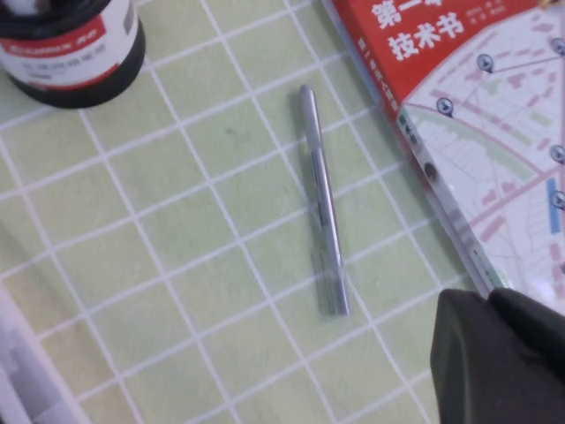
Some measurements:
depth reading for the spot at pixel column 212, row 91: 33 cm
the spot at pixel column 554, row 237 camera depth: 32 cm
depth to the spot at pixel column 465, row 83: 33 cm
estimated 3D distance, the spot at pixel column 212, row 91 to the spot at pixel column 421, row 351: 20 cm
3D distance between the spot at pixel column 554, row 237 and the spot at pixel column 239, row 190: 19 cm
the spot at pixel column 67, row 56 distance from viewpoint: 26 cm
